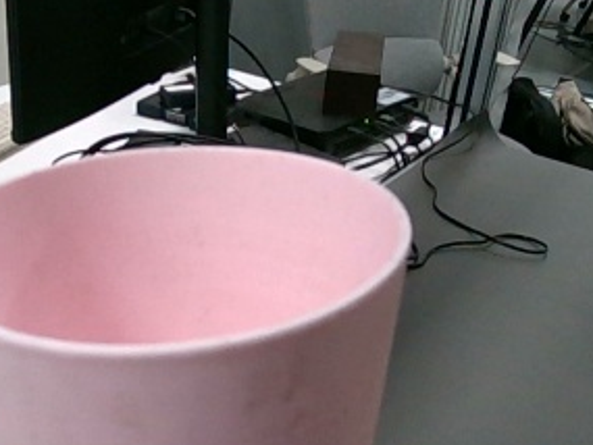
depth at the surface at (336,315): 95 mm.
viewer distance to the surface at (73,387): 91 mm.
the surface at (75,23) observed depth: 854 mm.
